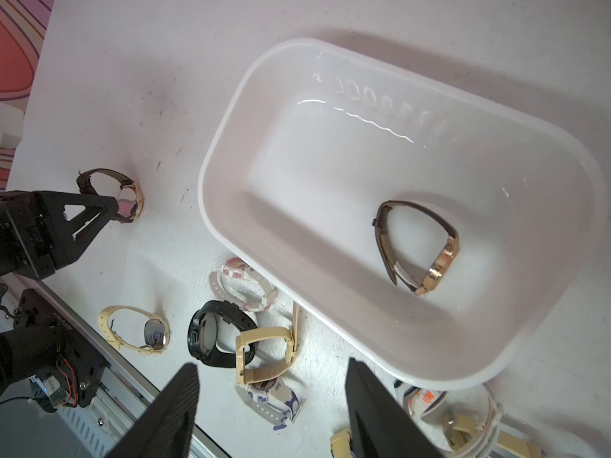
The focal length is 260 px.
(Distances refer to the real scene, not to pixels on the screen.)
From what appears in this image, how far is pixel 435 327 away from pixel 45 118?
23.64 inches

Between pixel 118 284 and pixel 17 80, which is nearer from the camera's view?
pixel 118 284

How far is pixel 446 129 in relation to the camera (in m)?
0.202

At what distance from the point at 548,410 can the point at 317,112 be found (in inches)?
11.26

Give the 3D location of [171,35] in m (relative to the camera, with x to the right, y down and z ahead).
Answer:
(-0.172, -0.231, 0.319)

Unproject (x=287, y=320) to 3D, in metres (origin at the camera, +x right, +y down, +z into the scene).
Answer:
(-0.020, 0.086, 0.266)

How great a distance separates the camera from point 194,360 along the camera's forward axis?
29.3 centimetres

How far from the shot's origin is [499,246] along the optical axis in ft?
0.723

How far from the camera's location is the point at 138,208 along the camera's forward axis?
0.322m

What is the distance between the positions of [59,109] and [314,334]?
19.45 inches

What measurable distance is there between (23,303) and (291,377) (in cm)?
43.6

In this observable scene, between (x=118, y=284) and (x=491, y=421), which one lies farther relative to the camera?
(x=118, y=284)

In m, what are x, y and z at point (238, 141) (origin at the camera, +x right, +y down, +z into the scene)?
(-0.069, -0.083, 0.261)

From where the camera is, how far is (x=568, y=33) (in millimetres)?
216

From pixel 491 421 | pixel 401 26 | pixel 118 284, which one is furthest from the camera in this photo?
pixel 118 284

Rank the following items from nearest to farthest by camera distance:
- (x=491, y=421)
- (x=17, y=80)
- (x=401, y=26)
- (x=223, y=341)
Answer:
(x=491, y=421)
(x=401, y=26)
(x=223, y=341)
(x=17, y=80)

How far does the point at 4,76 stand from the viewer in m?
0.388

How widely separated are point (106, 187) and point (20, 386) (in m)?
0.339

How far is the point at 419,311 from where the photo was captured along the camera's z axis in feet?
0.764

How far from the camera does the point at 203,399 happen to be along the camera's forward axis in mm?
288

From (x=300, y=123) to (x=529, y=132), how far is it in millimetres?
175

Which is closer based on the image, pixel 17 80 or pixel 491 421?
pixel 491 421

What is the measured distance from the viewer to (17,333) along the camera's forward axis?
30.3 cm
